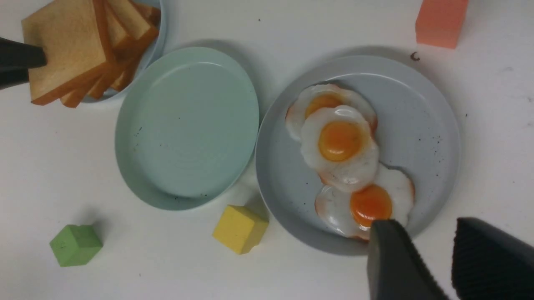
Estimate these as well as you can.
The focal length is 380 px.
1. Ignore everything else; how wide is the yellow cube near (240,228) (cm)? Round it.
5
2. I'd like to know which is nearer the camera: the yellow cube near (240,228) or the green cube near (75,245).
yellow cube
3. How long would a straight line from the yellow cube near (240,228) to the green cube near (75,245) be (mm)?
206
